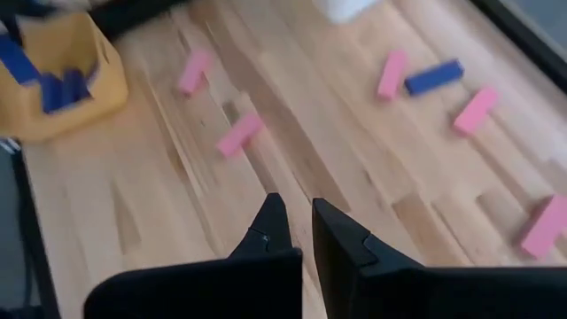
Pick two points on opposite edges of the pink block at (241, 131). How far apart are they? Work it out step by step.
Physical size ≈ 7.7 cm
Opposite edges: (221, 152), (258, 115)
Apparent size = sqrt((258 - 221)^2 + (152 - 115)^2) = 52 px
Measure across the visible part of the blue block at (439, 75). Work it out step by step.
Physical size ≈ 7.9 cm
Opposite edges: (407, 88), (461, 67)
Apparent size = sqrt((461 - 407)^2 + (88 - 67)^2) = 58 px
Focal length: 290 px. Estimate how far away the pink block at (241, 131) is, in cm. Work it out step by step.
Distance from the camera = focal length * physical size / apparent size = 290 * 7.7 / 52 = 42.9 cm
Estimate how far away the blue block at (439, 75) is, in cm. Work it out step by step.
Distance from the camera = focal length * physical size / apparent size = 290 * 7.9 / 58 = 39.5 cm
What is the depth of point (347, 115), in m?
0.408
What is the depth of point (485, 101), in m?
0.375
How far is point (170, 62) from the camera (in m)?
0.474
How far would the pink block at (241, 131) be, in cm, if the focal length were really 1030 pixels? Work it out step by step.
Distance from the camera = focal length * physical size / apparent size = 1030 * 7.7 / 52 = 152.5 cm
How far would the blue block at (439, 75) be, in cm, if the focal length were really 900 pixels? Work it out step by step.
Distance from the camera = focal length * physical size / apparent size = 900 * 7.9 / 58 = 122.6 cm
